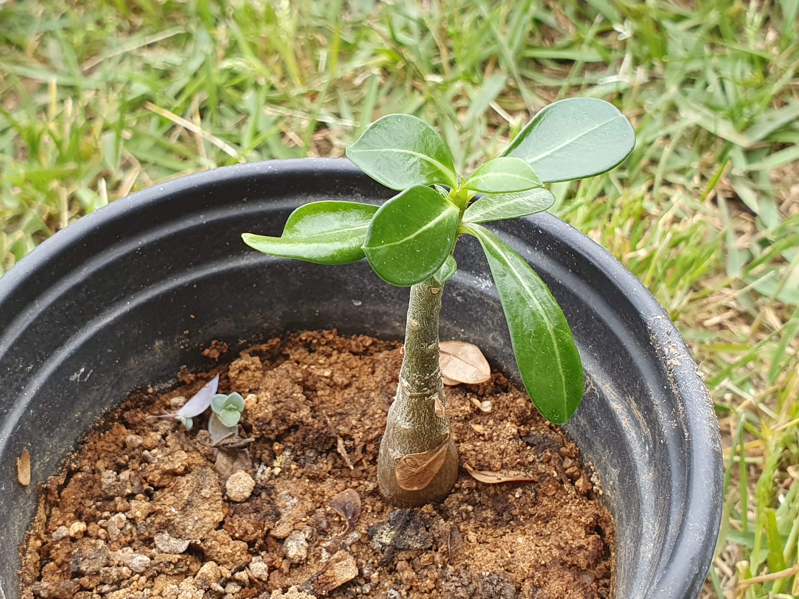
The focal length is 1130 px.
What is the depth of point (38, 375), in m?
0.282
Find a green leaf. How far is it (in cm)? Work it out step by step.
Location: (535, 331)
Edge pixels: (479, 225), (570, 415)
Size in pixels = √((570 − 479)² + (415 − 225)²) = 211 px
Actual size ≈ 4.4 cm
Depth = focal length × actual size / size in pixels = 1130 × 4.4 / 211 = 23.6 cm
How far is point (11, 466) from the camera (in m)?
0.275
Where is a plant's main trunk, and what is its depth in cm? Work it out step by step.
Location: (419, 406)
Edge pixels: (412, 506), (427, 279)
Size in pixels = √((427 − 412)² + (506 − 279)²) = 227 px
Actual size ≈ 5.6 cm
Depth = focal length × actual size / size in pixels = 1130 × 5.6 / 227 = 27.9 cm
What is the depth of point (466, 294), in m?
0.316
